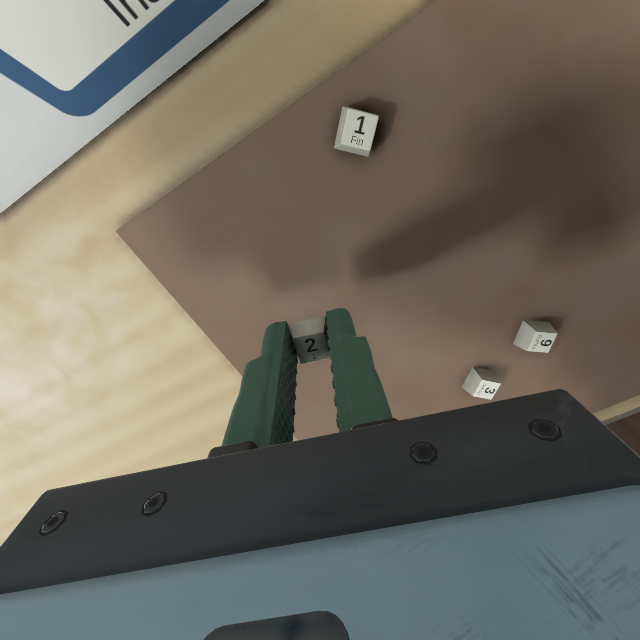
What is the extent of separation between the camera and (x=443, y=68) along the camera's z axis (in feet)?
0.474

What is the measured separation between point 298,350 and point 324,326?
16 mm

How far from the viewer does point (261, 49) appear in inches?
5.73

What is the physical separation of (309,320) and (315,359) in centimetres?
1.8

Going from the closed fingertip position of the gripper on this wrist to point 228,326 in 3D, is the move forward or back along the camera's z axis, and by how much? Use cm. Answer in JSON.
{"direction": "forward", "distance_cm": 4.6}

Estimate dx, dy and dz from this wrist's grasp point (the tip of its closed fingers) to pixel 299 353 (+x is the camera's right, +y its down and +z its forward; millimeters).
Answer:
(-5, 9, -9)

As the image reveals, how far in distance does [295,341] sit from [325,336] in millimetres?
13

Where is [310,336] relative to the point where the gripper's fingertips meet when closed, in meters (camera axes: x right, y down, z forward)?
(0.000, 0.001, -0.013)

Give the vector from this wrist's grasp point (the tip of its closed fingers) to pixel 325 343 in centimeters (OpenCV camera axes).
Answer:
(0.7, 0.4, -1.1)

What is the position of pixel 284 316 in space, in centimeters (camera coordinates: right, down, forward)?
(-2.2, -0.2, 19.6)

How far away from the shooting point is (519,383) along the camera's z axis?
0.226 m

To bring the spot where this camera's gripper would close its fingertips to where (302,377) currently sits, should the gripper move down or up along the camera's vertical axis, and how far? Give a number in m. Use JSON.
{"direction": "down", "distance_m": 0.033}

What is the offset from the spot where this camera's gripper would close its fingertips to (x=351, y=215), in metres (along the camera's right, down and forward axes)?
(0.021, -0.062, 0.019)

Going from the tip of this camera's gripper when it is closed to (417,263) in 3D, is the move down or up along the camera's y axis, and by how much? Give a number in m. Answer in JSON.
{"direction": "up", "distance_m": 0.039}

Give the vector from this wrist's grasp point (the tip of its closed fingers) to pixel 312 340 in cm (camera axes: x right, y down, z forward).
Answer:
(0.1, 0.3, -1.2)

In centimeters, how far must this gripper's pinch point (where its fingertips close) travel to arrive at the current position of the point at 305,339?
1.3

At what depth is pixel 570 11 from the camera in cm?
13.7

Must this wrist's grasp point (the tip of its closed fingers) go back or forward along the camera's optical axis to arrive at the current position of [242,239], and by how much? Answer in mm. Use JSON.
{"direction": "forward", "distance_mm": 22}

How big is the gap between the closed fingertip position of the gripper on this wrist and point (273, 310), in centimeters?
5.0

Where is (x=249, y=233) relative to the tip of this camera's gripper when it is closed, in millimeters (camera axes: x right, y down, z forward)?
(-34, -53, 21)
